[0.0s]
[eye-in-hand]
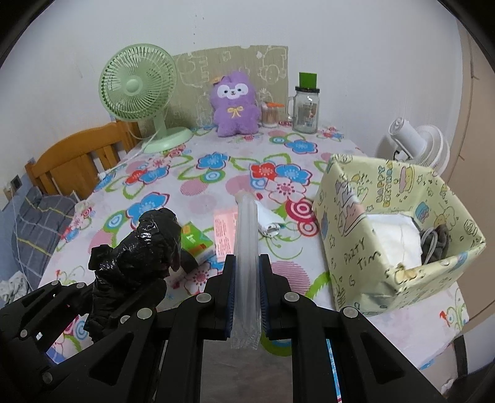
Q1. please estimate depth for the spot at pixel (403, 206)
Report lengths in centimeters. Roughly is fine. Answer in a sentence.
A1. That's 22 cm.

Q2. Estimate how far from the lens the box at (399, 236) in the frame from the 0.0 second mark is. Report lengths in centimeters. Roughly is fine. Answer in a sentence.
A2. That's 17 cm.

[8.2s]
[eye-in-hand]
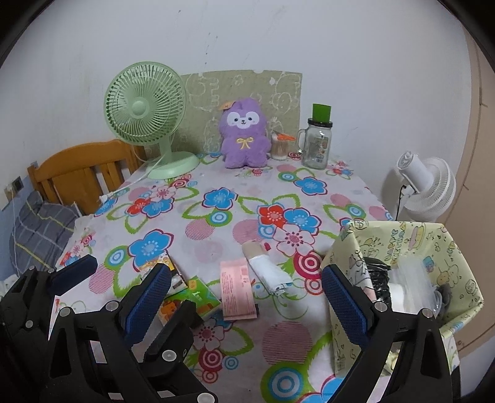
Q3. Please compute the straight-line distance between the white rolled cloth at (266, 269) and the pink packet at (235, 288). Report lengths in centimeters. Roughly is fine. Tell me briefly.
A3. Roughly 5 cm in a straight line.

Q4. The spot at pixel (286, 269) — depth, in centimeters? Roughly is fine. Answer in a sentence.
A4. I'd estimate 26 cm.

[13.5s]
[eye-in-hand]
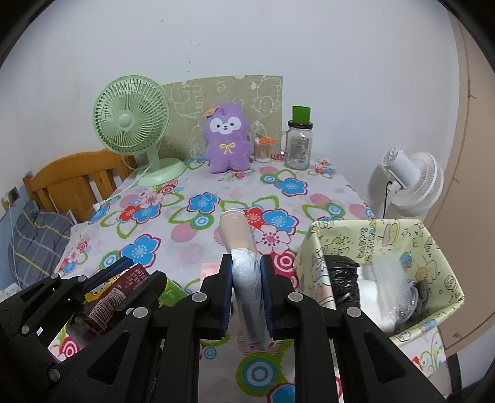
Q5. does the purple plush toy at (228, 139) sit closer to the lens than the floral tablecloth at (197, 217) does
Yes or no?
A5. no

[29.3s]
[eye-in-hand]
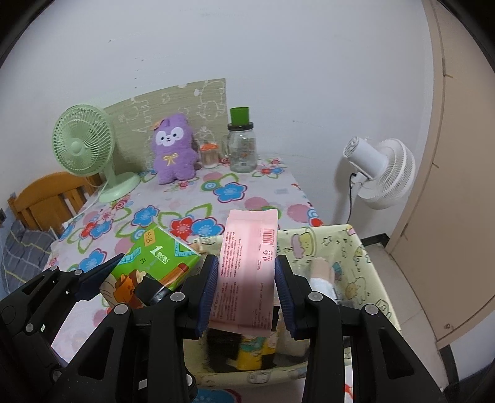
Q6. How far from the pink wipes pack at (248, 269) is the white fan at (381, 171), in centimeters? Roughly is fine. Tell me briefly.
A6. Best guess: 65 cm.

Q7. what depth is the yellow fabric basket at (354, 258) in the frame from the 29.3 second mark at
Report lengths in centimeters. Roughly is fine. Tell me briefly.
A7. About 19 cm from the camera.

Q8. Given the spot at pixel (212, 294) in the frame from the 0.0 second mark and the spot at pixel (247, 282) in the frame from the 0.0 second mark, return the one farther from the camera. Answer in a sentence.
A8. It would be the spot at pixel (247, 282) in the frame from the 0.0 second mark.

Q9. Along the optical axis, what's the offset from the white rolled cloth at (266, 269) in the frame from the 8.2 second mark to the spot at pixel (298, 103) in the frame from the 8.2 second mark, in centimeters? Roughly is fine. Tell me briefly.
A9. Estimated 30 cm.

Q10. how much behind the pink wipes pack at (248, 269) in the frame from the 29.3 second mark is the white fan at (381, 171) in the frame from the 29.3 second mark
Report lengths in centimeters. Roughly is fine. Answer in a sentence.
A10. The white fan at (381, 171) in the frame from the 29.3 second mark is 42 cm farther back.

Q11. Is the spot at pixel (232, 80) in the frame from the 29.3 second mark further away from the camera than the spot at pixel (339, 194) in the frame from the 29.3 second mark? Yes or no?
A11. no

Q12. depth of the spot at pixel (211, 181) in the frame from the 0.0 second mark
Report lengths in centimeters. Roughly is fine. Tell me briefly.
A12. 35 cm from the camera.

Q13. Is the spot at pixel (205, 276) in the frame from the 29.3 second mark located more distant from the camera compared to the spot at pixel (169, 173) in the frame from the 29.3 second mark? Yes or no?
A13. no

